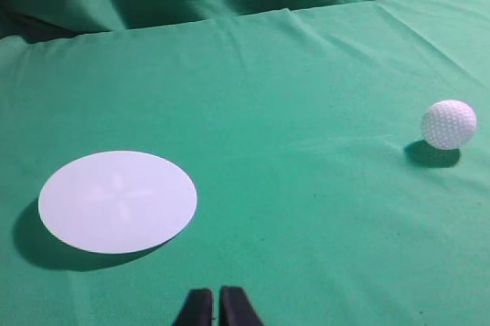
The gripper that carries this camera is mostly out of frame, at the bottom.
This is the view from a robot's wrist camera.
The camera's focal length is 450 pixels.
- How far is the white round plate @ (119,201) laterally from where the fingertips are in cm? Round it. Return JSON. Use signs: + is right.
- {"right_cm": -7}
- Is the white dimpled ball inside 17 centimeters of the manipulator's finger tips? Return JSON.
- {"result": false}
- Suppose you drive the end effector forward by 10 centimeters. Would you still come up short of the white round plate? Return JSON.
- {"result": true}
